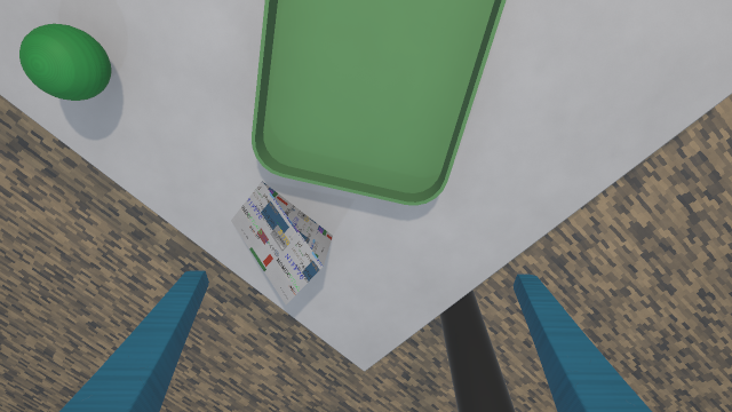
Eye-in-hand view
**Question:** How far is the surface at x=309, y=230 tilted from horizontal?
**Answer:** 90°

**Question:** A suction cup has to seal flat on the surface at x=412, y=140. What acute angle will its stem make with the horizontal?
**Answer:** 90°

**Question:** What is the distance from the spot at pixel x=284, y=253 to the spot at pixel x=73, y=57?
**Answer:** 9in

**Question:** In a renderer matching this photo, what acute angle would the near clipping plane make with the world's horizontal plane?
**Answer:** 23°

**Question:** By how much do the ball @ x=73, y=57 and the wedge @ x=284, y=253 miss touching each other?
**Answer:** 6in

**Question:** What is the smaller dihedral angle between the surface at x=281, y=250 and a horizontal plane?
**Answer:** 34°

